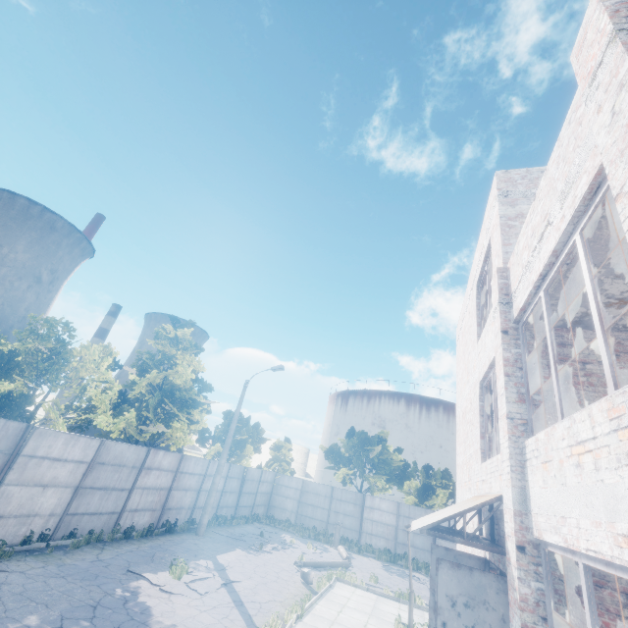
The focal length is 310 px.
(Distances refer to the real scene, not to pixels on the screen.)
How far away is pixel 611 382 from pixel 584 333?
413 cm

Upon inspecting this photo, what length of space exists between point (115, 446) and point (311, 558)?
491 inches

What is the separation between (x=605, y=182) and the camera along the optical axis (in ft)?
10.9

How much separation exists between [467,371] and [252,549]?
49.2 ft

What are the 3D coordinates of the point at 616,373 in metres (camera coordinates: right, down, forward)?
(2.94, 0.58, 3.05)

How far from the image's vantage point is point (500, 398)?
5.86 meters

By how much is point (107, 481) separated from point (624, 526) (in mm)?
17046

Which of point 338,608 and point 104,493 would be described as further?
point 104,493

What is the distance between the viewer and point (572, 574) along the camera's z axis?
4.29 m

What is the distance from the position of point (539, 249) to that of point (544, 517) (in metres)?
3.78

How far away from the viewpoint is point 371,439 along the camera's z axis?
102 feet

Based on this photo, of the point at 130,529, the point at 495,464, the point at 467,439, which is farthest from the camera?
the point at 130,529

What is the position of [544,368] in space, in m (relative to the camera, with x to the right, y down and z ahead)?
(4.12, 0.98, 5.62)

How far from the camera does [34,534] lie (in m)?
11.1

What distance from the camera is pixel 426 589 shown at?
57.5 ft

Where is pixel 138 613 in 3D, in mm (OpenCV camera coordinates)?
(-4737, 8107, 8492)

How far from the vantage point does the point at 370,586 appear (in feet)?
51.4

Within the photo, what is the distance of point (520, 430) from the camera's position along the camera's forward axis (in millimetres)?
5262

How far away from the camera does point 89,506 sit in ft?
43.0

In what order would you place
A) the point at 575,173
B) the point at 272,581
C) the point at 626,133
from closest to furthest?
the point at 626,133, the point at 575,173, the point at 272,581

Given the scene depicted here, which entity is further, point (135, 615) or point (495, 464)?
point (135, 615)

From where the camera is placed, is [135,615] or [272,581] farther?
[272,581]

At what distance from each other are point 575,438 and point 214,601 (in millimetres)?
12085
